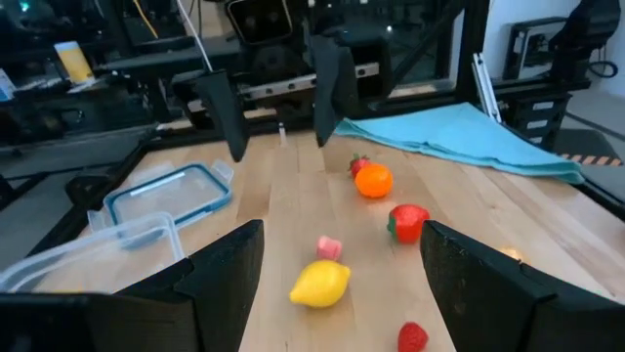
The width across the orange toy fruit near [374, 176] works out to 5 cm.
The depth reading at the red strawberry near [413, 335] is 26 cm.
